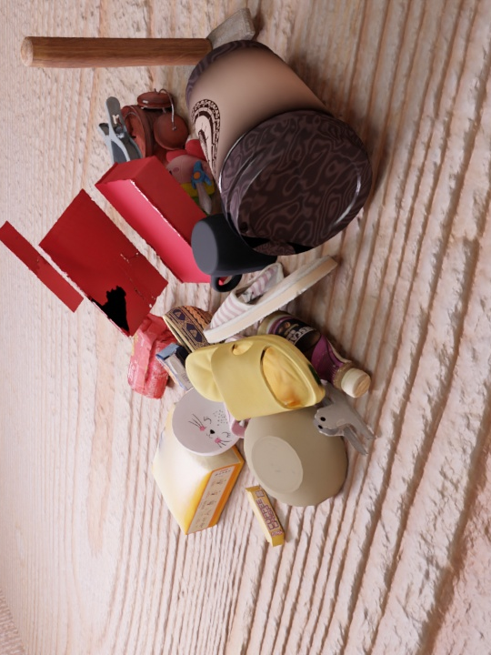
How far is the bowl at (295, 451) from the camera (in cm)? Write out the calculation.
Edges: (244, 455), (347, 455)
Actual size across the line of sight ~ 13.7 cm
Apparent size = 347 - 244 = 103 px
Focal length ~ 830 px
Depth = focal length * actual size / apparent size = 830 * 13.7 / 103 = 110.4 cm
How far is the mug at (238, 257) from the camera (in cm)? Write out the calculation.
Edges: (197, 221), (237, 285)
Actual size across the line of sight ~ 10.3 cm
Apparent size = sqrt((237 - 197)**2 + (285 - 221)**2) = 75 px
Depth = focal length * actual size / apparent size = 830 * 10.3 / 75 = 114.0 cm
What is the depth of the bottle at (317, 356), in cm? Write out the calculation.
Edges: (267, 316), (369, 389)
Actual size across the line of sight ~ 15.7 cm
Apparent size = sqrt((369 - 267)**2 + (389 - 316)**2) = 125 px
Depth = focal length * actual size / apparent size = 830 * 15.7 / 125 = 104.2 cm
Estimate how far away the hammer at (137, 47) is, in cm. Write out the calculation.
Edges: (22, 62), (255, 32)
Actual size across the line of sight ~ 30.2 cm
Apparent size = sqrt((255 - 22)**2 + (62 - 32)**2) = 235 px
Depth = focal length * actual size / apparent size = 830 * 30.2 / 235 = 106.7 cm
